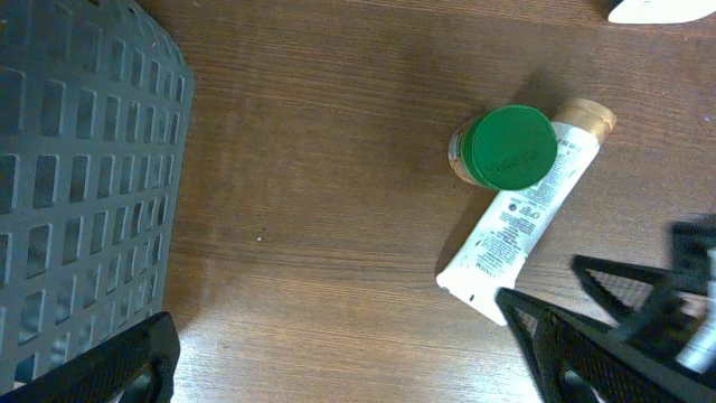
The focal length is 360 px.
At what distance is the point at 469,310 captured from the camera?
14.82 inches

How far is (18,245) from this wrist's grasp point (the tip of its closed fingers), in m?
0.18

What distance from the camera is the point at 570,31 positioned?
0.35 metres

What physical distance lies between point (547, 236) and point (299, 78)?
0.968 ft

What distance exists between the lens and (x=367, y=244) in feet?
1.22

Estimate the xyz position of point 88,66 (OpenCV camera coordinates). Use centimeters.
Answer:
(-15.0, -7.5, 19.9)

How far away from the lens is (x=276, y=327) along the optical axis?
38.2cm

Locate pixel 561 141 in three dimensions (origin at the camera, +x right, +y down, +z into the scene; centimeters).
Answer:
(17.4, -5.3, 31.2)

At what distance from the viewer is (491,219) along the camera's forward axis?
34.4 cm

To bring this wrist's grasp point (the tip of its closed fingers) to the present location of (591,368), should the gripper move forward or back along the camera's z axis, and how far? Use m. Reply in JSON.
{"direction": "back", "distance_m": 0.023}

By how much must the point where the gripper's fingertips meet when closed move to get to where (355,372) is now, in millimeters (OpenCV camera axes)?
(-4, 147, 290)

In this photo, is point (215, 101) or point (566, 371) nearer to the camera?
point (566, 371)

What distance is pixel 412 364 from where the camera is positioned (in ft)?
1.26

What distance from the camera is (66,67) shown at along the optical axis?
0.604 ft

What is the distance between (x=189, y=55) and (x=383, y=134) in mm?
207

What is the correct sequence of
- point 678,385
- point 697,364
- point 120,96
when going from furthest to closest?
point 120,96, point 697,364, point 678,385

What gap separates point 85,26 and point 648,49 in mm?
455

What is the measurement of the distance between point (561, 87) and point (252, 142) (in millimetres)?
309

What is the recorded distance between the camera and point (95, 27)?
0.649 ft

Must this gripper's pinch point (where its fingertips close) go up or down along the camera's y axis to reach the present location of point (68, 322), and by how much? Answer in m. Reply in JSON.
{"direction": "down", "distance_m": 0.042}

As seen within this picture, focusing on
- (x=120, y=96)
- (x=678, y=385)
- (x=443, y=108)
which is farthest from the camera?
(x=443, y=108)

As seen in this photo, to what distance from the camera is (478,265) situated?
0.34 m

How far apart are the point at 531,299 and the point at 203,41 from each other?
36.6 centimetres

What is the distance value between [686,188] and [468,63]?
0.25 meters

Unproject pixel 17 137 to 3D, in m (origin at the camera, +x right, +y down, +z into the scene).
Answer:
(-0.156, -0.030, 0.164)

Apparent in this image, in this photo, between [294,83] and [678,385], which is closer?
[678,385]

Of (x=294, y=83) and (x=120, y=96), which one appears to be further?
(x=294, y=83)
